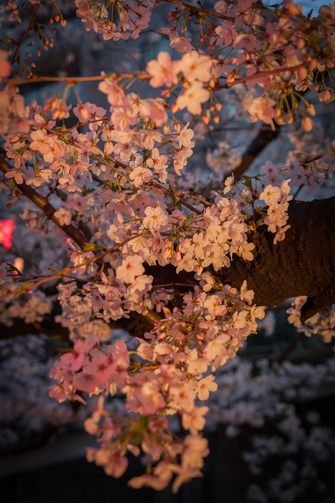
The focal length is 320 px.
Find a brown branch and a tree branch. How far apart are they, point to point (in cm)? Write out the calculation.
Brown branch: at (260, 75), depth ~ 32.6 cm
Tree branch: at (25, 34), depth ~ 52.0 cm
Gap across the image ~ 37.3 cm
Depth gap = 52.0 - 32.6 = 19.4 cm
Straight-line distance = sqrt(gap across the image**2 + depth gap**2) = sqrt(37.3**2 + 19.4**2) = 42.0 cm
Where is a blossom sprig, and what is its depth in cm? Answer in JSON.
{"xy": [159, 381], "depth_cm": 34.1}
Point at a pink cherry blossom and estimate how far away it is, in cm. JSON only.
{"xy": [163, 70], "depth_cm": 32.6}
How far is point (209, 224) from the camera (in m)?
0.445
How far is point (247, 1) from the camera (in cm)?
38.9
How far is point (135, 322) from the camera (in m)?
0.702
